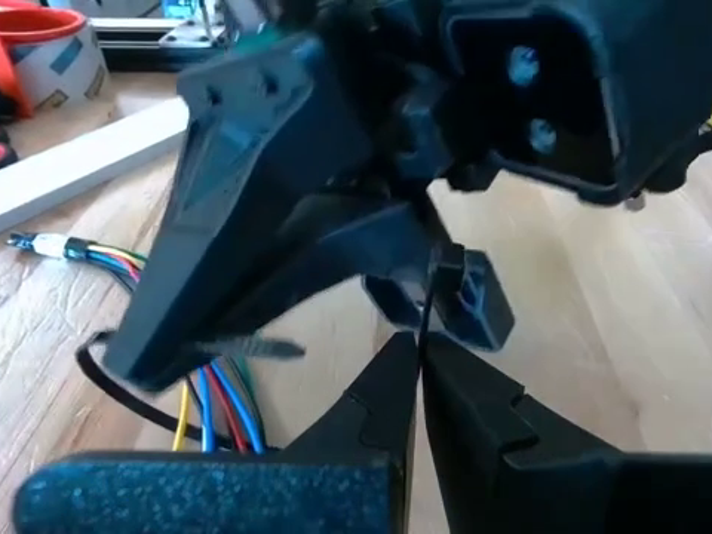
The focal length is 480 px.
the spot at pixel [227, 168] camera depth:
11 cm
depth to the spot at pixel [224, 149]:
12 cm
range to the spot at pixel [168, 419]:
18 cm
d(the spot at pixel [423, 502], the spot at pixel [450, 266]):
8 cm
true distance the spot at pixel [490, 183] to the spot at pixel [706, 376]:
13 cm
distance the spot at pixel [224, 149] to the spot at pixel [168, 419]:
11 cm
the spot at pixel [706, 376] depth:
19 cm
